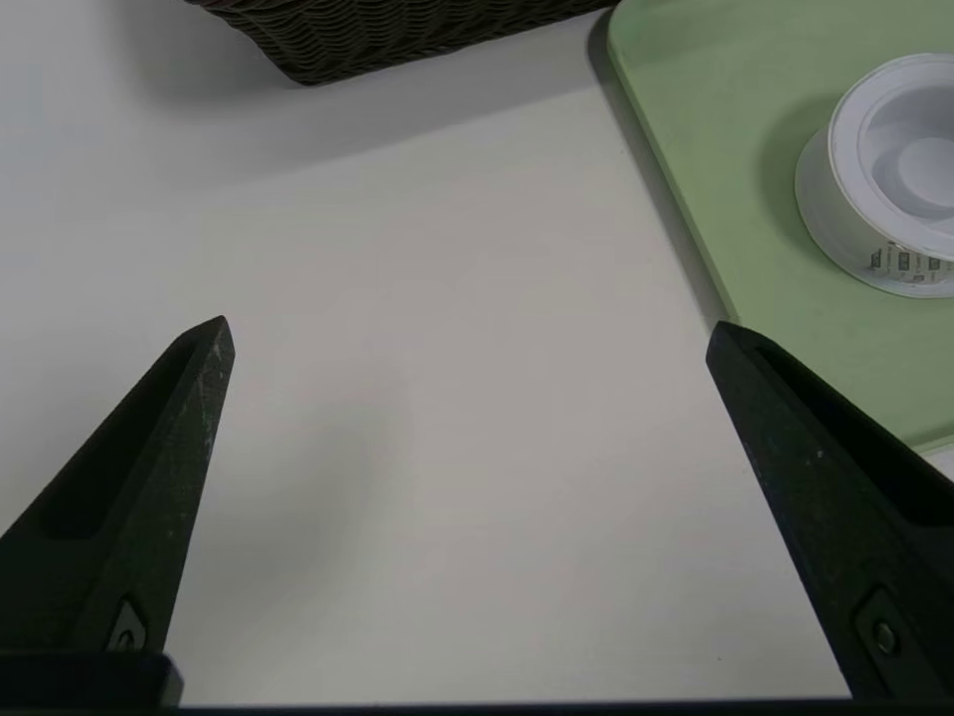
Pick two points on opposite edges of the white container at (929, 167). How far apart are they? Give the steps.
Physical size: about 11.1 cm
Edge pixels: (928, 55), (928, 296)
Size in pixels = 296 - 55 = 241 px
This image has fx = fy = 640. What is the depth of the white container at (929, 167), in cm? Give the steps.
Distance = focal length * physical size / size in pixels = 640 * 11.1 / 241 = 29.5 cm
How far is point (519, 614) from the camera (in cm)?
26.7
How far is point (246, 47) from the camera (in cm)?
37.3
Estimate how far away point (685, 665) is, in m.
0.257
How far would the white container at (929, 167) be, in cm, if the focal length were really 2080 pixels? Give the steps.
Distance = focal length * physical size / size in pixels = 2080 * 11.1 / 241 = 95.8 cm
